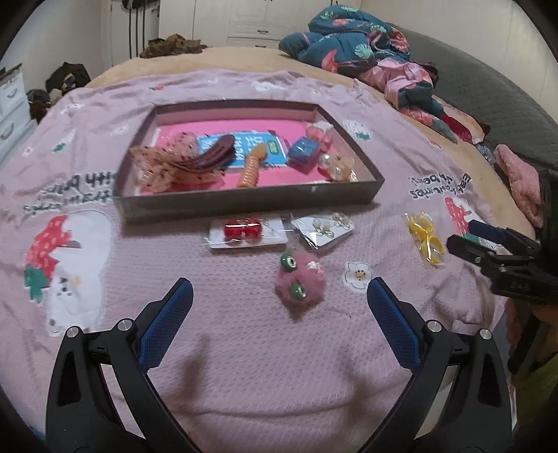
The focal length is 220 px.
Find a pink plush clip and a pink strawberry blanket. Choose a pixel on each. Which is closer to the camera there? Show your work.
Pink plush clip: pixel (301, 277), depth ≈ 15.2 cm
Pink strawberry blanket: pixel (248, 375), depth ≈ 12.2 cm
Comparison: 12.2 < 15.2
Closer: pink strawberry blanket
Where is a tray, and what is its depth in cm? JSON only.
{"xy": [310, 192], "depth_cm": 21.6}
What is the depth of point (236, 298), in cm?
15.9
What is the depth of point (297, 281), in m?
0.152
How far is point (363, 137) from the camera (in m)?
0.366
